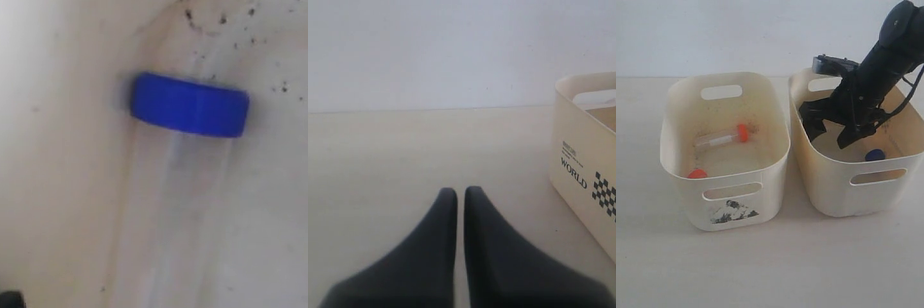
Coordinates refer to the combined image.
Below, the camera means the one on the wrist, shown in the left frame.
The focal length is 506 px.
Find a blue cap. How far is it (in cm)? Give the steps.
Pixel: (189, 105)
Edge pixels: (182, 132), (192, 82)
Apparent size = sqrt((192 - 182)**2 + (132 - 82)**2) = 51 px
Real size ~ 1.3 cm
Distance = focal length * real size / apparent size = 506 * 1.3 / 51 = 12.9 cm
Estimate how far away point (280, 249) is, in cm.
15.4
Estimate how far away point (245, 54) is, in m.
0.15
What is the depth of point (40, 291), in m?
0.13
